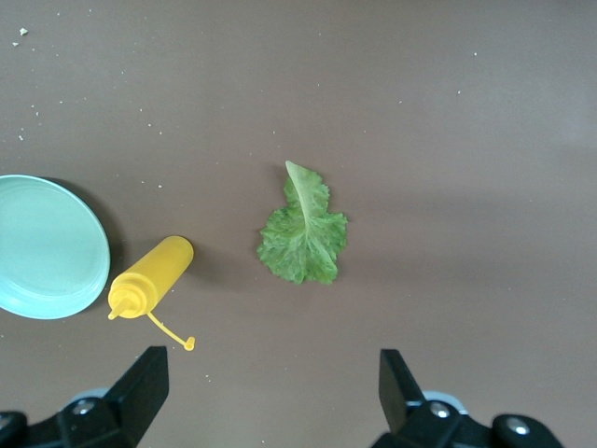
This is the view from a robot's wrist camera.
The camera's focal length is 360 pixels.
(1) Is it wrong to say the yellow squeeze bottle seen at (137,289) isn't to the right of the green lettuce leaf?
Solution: no
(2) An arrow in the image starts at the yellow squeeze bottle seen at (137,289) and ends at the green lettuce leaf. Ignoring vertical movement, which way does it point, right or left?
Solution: right
